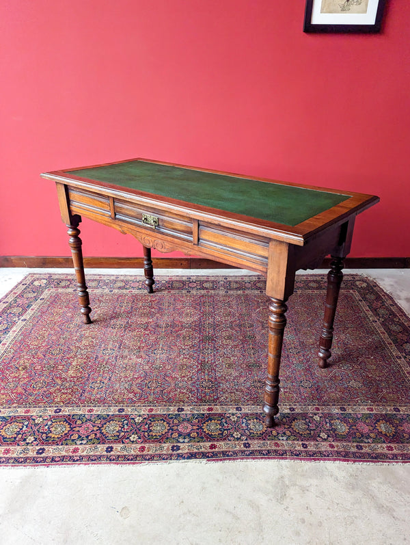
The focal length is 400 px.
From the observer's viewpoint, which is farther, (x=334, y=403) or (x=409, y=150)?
(x=409, y=150)

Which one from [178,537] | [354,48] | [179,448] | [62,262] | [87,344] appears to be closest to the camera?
[178,537]

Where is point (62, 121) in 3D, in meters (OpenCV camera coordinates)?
(-1.14, -1.21, 3.24)

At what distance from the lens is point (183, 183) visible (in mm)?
2209

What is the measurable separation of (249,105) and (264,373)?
208cm

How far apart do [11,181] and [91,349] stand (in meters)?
1.80

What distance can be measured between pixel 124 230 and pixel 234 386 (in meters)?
1.03

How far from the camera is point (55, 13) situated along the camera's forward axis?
117 inches

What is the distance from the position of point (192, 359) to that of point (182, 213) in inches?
39.3

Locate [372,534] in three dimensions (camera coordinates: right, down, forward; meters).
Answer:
(0.60, 0.94, 1.45)

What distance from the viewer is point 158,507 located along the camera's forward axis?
1.55 m

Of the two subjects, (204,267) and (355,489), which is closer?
(355,489)

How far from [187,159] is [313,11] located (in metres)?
1.39

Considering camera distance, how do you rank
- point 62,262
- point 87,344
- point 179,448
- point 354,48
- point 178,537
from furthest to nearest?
point 62,262 → point 354,48 → point 87,344 → point 179,448 → point 178,537

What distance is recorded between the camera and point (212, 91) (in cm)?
316

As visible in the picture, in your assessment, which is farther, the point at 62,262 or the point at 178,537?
the point at 62,262

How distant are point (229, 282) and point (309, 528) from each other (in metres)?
2.05

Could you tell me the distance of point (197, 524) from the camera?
1.49 metres

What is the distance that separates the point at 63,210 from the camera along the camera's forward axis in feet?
8.24

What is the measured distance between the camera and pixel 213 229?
174cm

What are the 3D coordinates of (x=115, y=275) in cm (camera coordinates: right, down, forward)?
(-77, 2, 349)

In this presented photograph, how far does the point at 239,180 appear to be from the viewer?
7.59 feet

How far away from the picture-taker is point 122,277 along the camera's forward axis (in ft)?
11.3
